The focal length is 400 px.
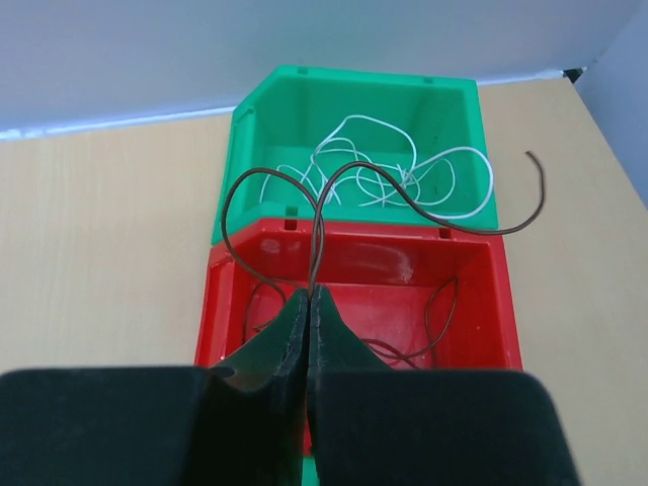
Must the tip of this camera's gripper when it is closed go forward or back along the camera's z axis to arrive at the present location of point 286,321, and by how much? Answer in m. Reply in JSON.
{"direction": "back", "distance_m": 0.042}

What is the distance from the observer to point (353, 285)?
29.3 cm

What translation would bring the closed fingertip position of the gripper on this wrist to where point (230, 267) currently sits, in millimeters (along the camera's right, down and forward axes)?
(-54, -6, 101)

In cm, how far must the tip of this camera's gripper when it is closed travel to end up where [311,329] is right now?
4.6

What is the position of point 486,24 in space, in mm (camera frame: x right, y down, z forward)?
(135, -186, 333)

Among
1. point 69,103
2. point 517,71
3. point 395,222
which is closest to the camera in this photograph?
point 395,222

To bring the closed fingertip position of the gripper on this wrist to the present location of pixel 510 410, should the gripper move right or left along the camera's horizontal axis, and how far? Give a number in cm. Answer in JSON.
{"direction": "right", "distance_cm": 2.0}

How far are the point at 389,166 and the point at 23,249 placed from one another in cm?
28.6

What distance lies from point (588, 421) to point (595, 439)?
0.01 meters

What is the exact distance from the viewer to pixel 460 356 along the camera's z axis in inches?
9.99

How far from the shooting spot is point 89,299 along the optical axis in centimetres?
27.8

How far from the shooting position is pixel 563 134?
37.0cm

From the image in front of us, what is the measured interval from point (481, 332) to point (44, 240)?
0.31m

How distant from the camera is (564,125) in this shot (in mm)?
374

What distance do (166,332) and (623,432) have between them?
0.32 m

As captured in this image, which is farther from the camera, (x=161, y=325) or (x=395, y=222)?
(x=161, y=325)

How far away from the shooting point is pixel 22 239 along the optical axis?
293mm

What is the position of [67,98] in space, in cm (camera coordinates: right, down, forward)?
(-20.6, -11.7, 31.4)

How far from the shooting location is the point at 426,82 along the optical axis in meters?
0.28

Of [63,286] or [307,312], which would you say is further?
[63,286]

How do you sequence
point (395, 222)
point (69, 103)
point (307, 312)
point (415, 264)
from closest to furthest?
1. point (307, 312)
2. point (395, 222)
3. point (415, 264)
4. point (69, 103)

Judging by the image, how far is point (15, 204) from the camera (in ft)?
1.00

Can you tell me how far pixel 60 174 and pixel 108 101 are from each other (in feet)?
0.23

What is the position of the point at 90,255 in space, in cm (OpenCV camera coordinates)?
(-17.3, 0.7, 29.1)

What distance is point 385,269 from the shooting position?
0.27 m

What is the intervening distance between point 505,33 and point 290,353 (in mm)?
372
